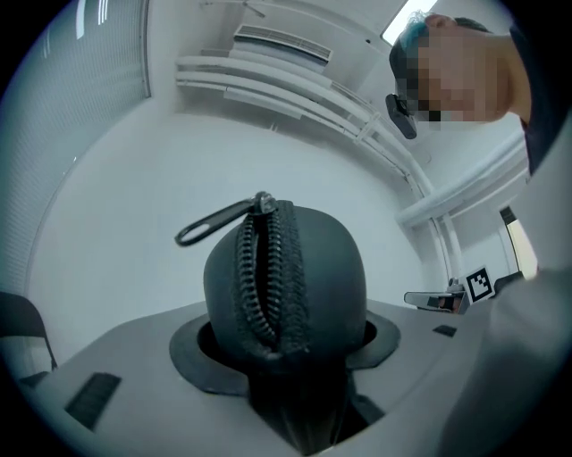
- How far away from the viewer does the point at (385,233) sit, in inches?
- about 47.1 in
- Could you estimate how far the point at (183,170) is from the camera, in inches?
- about 28.2 in
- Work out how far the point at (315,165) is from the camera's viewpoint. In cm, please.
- about 119.4 cm
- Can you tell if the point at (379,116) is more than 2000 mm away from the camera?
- nope
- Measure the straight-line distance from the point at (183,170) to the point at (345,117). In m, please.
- about 1.586 m
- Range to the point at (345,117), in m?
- about 1.134 m
